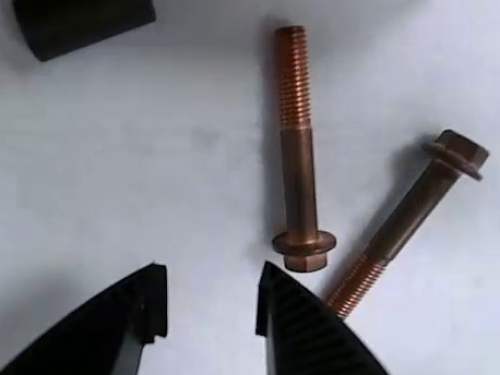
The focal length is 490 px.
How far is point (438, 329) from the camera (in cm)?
19.0
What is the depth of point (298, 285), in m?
0.126
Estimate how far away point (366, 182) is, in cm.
17.1
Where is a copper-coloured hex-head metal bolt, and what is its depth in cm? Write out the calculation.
Location: (305, 246)
Edge pixels: (304, 28), (304, 271)
Size in pixels = 271 - 28 = 243 px
Actual size: about 7.7 cm
Distance = focal length * actual size / size in pixels = 490 * 7.7 / 243 = 15.5 cm
